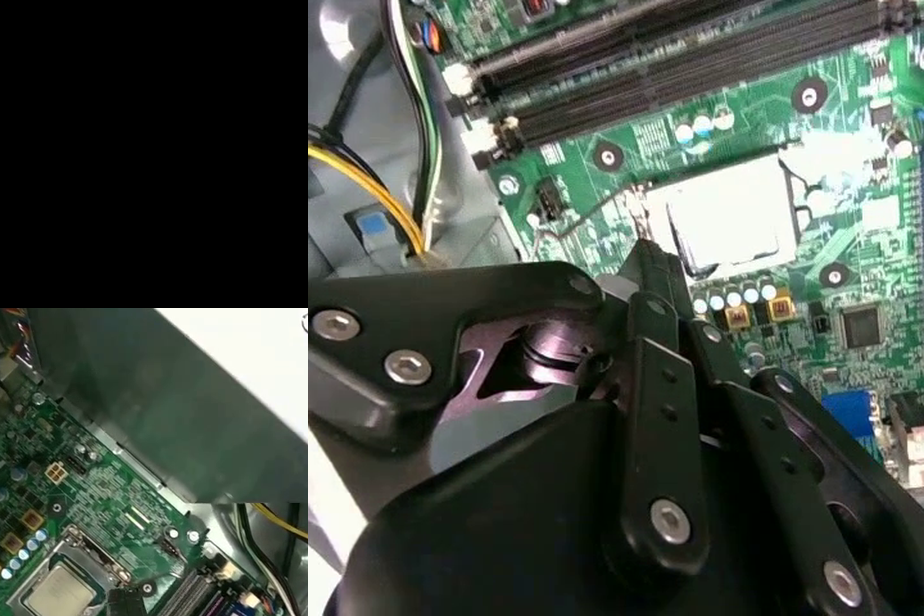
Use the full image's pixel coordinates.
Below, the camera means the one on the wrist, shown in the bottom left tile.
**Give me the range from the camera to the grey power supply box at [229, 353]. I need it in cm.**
Around 9.3 centimetres.

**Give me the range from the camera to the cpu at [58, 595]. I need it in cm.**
Around 20.2 centimetres.

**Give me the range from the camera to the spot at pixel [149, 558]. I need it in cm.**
Around 22.3 centimetres.

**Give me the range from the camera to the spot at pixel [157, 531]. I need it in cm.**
Around 22.6 centimetres.

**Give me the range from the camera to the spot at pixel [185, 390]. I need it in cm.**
Around 11.5 centimetres.

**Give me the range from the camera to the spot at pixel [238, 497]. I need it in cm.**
Around 16.1 centimetres.

